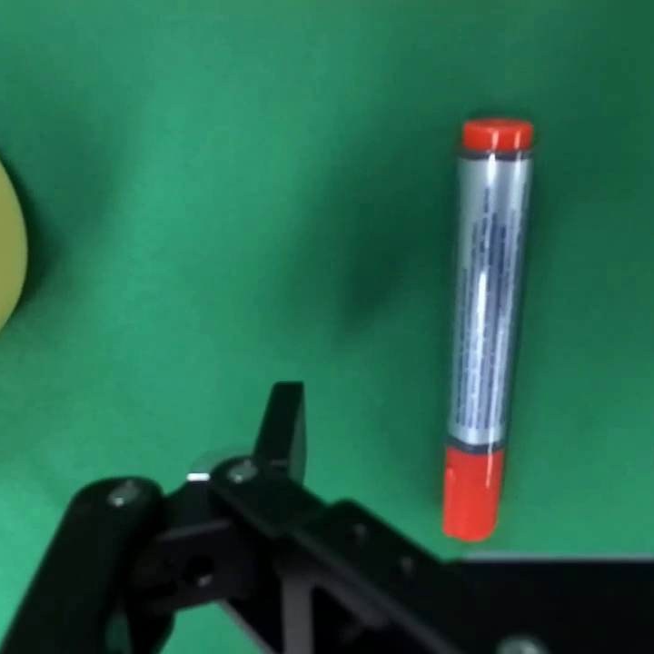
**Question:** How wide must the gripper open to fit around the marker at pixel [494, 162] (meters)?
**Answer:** 0.017 m

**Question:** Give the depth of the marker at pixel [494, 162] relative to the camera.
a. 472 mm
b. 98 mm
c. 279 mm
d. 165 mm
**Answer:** d. 165 mm

